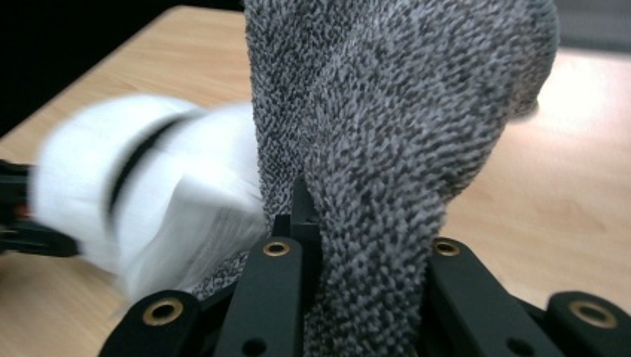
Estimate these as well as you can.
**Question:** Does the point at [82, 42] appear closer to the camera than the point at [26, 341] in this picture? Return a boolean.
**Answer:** false

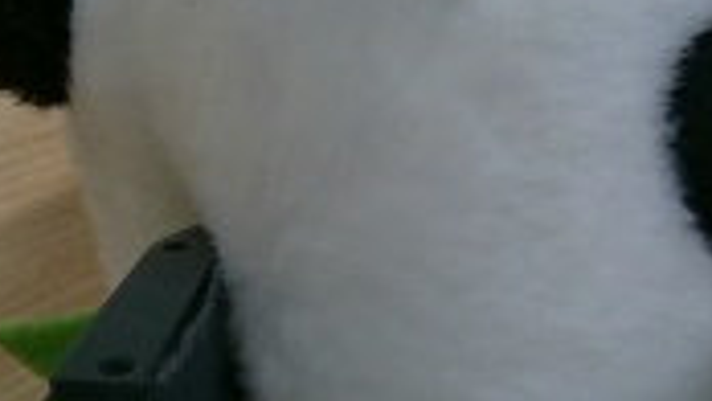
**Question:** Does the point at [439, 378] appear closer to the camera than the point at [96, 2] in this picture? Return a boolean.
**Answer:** true

